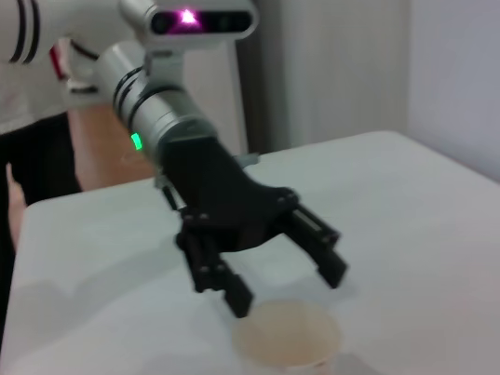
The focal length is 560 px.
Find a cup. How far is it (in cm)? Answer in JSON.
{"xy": [288, 341], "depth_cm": 40.1}
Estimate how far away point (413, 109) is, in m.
0.88
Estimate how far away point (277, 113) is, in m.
1.89
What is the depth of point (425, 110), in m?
0.84
